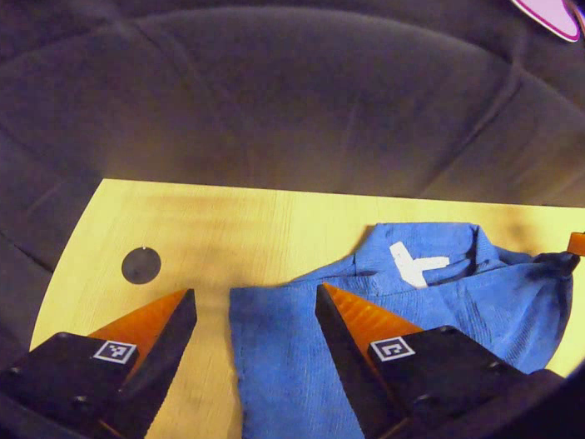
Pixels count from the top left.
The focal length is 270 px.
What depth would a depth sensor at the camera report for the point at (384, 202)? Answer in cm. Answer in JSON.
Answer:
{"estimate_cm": 36.6}
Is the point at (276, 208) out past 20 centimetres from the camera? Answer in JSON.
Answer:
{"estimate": true}
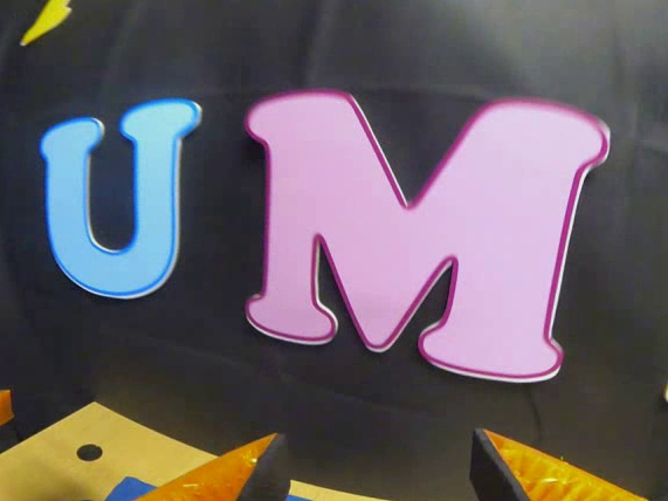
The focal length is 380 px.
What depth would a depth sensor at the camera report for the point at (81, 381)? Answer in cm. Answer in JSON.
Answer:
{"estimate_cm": 60.2}
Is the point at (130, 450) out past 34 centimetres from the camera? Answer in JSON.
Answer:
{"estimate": true}
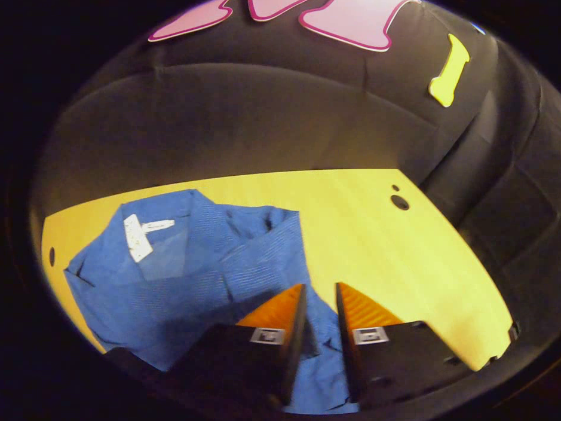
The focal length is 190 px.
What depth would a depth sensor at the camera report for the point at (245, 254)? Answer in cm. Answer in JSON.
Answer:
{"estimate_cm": 23.2}
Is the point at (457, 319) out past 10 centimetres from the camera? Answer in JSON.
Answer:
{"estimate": true}
